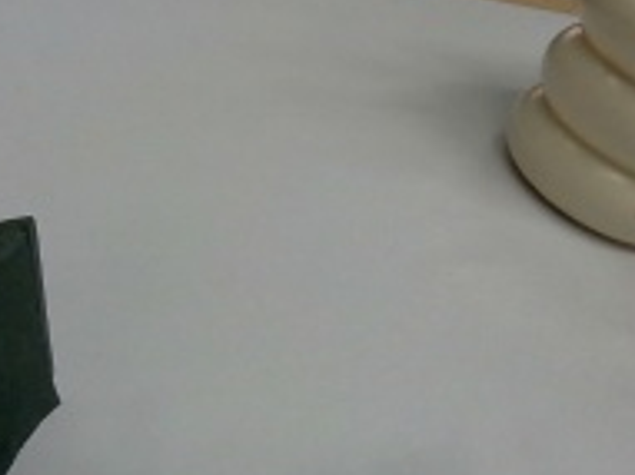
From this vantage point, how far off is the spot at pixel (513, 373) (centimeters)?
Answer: 22.9 centimeters
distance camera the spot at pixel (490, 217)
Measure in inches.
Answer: 11.6 inches
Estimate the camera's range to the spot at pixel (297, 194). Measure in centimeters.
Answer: 26.2 centimeters
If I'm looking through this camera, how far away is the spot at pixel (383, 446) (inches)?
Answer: 7.5 inches
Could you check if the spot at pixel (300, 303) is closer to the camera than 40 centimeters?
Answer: yes
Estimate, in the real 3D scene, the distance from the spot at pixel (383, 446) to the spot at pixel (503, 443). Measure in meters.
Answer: 0.039 meters
